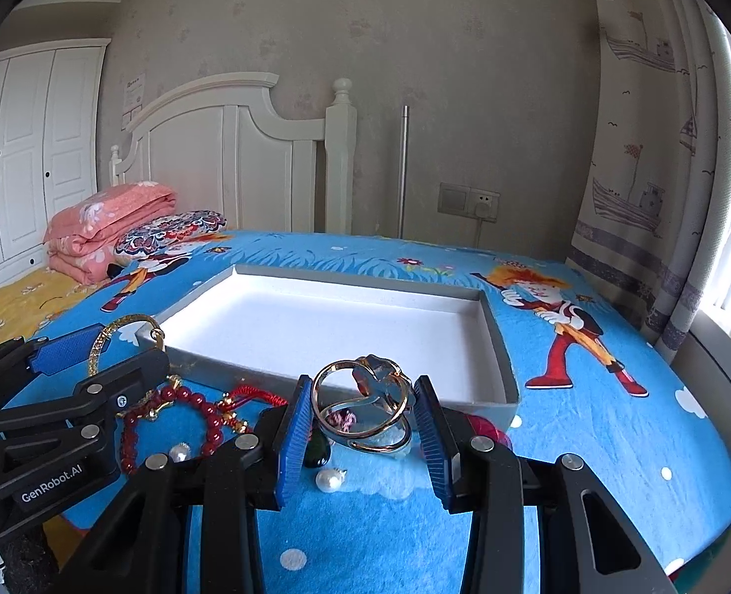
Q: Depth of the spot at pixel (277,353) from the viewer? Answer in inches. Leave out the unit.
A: 9.6
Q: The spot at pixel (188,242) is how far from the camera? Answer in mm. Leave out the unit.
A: 521
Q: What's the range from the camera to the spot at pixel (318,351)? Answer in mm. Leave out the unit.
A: 251
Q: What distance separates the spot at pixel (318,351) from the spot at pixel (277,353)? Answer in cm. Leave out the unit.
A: 3.5
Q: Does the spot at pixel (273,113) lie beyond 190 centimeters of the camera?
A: Nope
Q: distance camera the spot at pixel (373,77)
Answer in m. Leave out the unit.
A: 0.746
